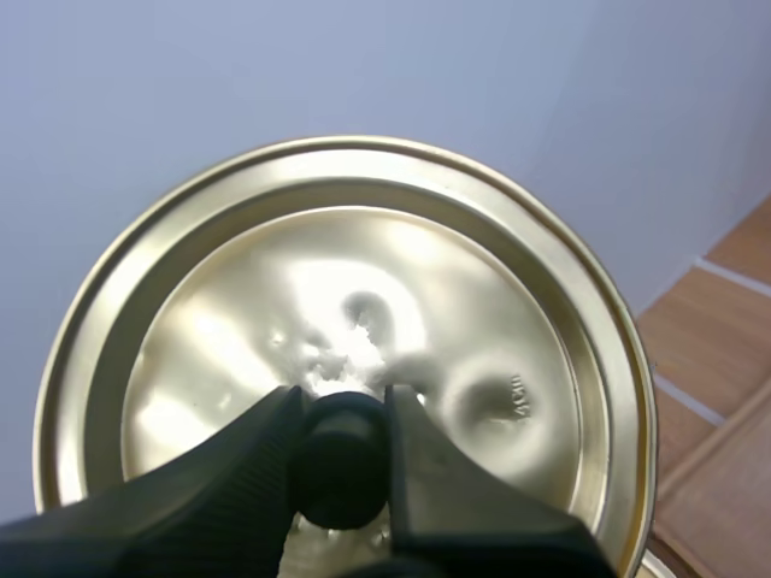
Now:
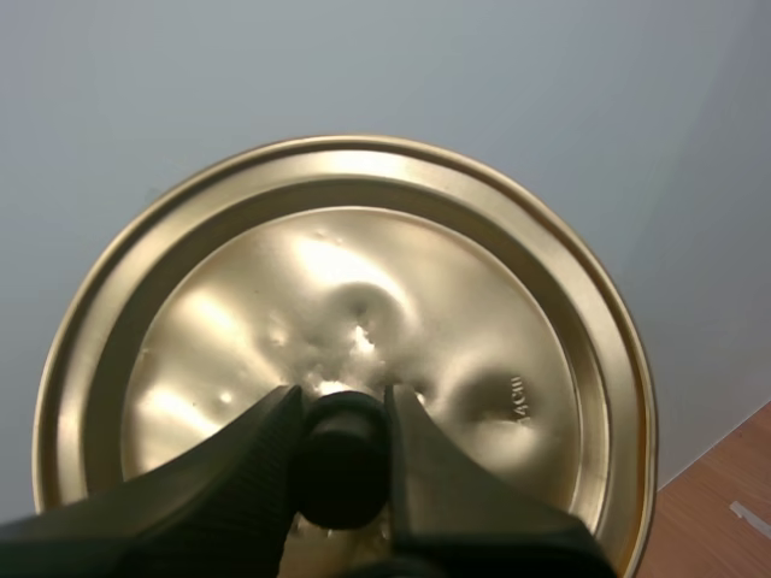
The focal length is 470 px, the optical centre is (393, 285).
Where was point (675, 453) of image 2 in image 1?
hidden
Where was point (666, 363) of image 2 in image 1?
[620, 284]
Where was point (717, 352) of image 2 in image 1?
[669, 272]
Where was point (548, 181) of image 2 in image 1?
[497, 73]
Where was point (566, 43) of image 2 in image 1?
out of view
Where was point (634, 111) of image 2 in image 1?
out of view
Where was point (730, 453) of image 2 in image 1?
[677, 373]
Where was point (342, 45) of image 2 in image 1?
out of view
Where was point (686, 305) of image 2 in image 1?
[641, 222]
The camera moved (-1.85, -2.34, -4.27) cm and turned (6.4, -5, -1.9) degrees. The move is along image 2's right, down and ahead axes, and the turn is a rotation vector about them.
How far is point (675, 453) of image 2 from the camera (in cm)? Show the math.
Match in image 1: hidden, so can't triangulate
Depth by eye ≈ 55.8 cm
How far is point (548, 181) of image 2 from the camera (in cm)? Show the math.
Match in image 1: (497, 73)
Lens distortion: small
With the camera's turn undone = (497, 73) rotated by (-6.4, 5, 1.9) degrees = (542, 133)
Parallax in y = 133 - 181 = -48 px
Pixels from centre = 133 - 285 = -152 px
Depth = (focal length * move down - pixels from centre * move ahead) / parallax = (470 * (-2.34) - (-152) * (-4.27)) / (-48) = (-1099.8 - 649.04) / (-48) = -1748.84 / (-48) = 36.4 cm
